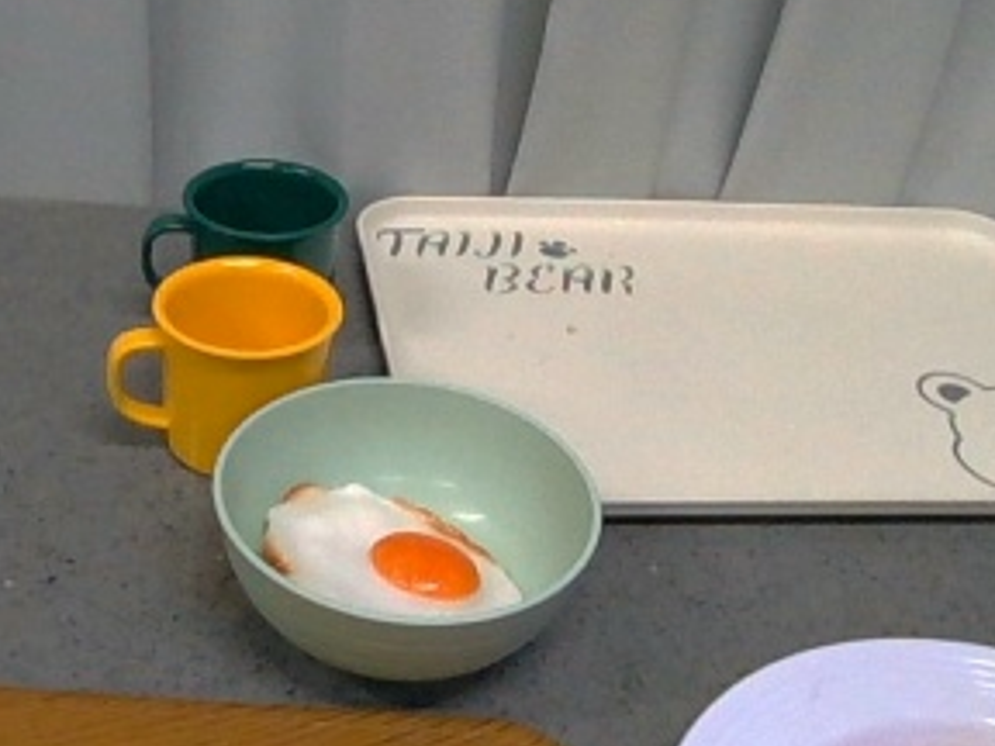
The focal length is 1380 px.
Would a gripper nudging the yellow mug located at (247, 326) straight to the image's closest side edge push it right or left? Left
If this photo were rotated 180 degrees, which side would the plate located at (730, 354) be on, right or left? Left
